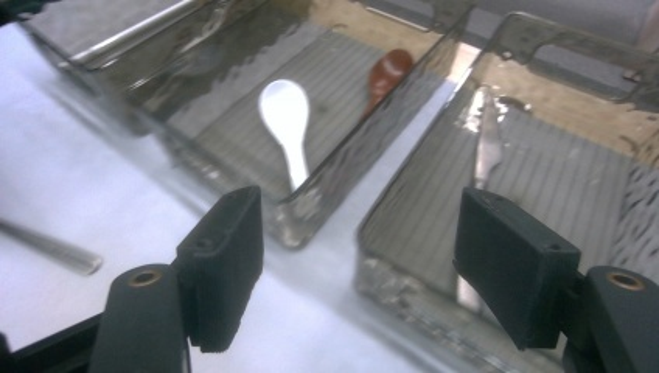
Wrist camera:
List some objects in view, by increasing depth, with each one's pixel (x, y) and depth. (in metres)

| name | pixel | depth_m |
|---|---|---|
| silver metal utensil handle | [80, 260] | 0.249 |
| gray mesh tray | [582, 160] | 0.294 |
| silver knife | [488, 151] | 0.296 |
| white spoon | [283, 106] | 0.303 |
| gray mesh tray | [195, 81] | 0.322 |
| brown spoon | [394, 66] | 0.325 |

